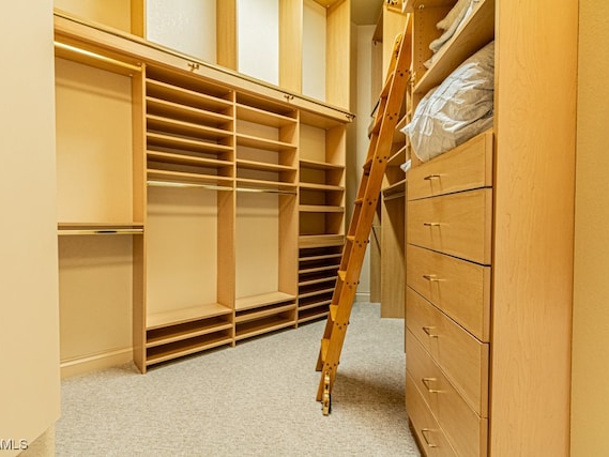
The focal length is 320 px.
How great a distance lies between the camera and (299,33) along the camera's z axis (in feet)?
9.89

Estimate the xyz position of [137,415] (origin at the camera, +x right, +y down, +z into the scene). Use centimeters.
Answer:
(-87, 98, 163)

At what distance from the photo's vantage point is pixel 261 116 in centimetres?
283

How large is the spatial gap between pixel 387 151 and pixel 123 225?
1.68 meters

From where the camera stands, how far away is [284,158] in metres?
3.15

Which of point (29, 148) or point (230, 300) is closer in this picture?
point (29, 148)

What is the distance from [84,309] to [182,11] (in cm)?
232

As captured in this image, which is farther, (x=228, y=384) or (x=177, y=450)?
(x=228, y=384)

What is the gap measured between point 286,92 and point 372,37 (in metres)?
1.84

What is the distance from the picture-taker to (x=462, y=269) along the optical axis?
3.31 feet

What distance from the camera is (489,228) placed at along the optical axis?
878 mm

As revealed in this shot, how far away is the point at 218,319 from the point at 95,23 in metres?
2.21

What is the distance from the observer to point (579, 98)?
2.90 ft

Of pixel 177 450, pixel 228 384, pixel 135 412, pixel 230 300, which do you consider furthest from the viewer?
pixel 230 300

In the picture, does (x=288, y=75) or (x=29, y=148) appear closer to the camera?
(x=29, y=148)

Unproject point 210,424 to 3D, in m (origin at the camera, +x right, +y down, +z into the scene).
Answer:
(-0.47, 0.98, 1.58)

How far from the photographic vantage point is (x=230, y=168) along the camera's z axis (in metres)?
2.58

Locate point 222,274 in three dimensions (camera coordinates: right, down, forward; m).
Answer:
(-0.71, 0.40, 2.72)

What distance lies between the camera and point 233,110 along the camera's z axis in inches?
98.6

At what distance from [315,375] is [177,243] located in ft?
4.78

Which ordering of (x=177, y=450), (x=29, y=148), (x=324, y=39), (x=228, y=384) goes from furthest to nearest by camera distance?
(x=324, y=39) > (x=228, y=384) > (x=177, y=450) > (x=29, y=148)

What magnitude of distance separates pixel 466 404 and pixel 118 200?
2.28 meters

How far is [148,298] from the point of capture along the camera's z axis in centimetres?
241
